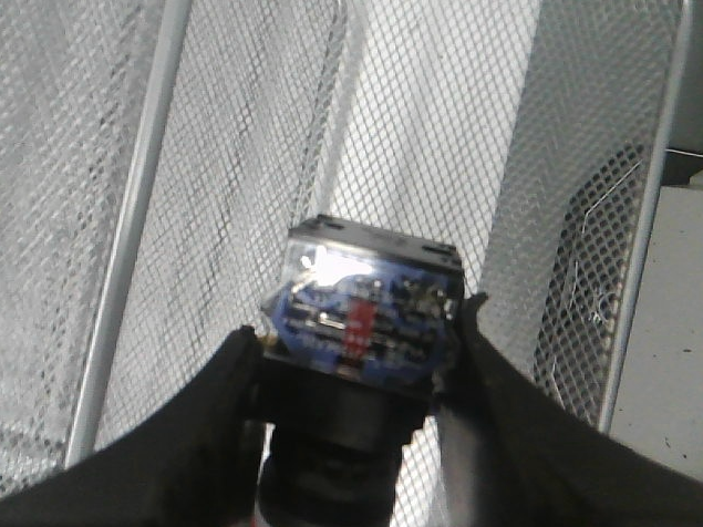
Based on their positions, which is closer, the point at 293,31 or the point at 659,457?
the point at 293,31

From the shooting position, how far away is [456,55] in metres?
0.276

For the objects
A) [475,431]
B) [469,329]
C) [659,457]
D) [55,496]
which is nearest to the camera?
[55,496]

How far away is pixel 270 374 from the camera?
108 mm

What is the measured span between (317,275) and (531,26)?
0.226m

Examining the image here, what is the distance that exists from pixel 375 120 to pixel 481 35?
68 millimetres

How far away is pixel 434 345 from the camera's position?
0.342 ft

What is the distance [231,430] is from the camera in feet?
0.299

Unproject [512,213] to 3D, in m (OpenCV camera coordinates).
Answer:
(0.082, -0.026, 0.278)

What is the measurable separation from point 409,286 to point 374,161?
0.619 ft

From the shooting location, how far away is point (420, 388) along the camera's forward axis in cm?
10.5

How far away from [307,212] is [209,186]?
0.054 metres

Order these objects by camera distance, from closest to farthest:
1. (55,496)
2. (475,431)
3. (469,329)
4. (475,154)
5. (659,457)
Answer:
1. (55,496)
2. (475,431)
3. (469,329)
4. (475,154)
5. (659,457)

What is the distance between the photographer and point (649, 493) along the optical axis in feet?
0.205

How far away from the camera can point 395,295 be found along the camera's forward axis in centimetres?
10.5

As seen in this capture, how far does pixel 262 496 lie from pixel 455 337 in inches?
1.95

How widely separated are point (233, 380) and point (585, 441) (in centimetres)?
5.6

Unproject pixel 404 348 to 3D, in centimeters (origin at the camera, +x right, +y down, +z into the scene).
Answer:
(1.0, 1.6, 10.4)

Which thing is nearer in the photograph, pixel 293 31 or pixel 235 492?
pixel 235 492

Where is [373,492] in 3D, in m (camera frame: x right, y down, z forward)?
(0.004, 0.044, 0.107)

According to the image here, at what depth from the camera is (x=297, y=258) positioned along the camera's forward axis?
0.108 m

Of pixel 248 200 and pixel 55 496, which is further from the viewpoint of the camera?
pixel 248 200

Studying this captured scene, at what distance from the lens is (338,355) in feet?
0.342
